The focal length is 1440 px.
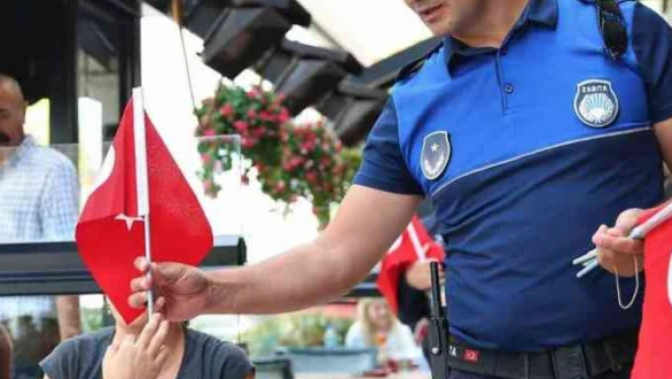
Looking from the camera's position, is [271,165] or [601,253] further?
[271,165]

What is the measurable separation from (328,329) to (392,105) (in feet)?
26.7

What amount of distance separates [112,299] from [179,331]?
84cm

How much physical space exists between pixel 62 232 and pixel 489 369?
2.61m

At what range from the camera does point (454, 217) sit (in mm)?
2296

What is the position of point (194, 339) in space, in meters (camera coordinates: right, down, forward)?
(-0.30, 0.31, 2.98)

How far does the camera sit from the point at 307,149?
29.6ft

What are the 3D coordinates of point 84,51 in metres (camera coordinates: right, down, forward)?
(-1.30, -0.71, 7.37)

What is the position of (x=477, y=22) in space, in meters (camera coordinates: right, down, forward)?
(0.23, -0.27, 2.32)

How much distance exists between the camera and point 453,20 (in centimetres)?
230

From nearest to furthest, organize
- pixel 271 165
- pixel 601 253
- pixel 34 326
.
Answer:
pixel 601 253, pixel 34 326, pixel 271 165

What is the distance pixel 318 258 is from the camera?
2.46 metres

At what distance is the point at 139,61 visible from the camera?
801cm

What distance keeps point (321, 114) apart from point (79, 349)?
28.8 ft

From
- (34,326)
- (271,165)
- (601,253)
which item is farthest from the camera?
(271,165)

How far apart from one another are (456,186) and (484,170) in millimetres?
60

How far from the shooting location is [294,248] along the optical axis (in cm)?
247

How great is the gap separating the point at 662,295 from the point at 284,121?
6.99 m

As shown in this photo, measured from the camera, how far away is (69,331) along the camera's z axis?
4.48 m

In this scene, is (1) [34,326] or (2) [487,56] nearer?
(2) [487,56]

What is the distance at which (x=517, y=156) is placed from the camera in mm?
2197

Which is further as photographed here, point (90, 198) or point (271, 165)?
point (271, 165)

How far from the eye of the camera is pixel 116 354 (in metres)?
1.92
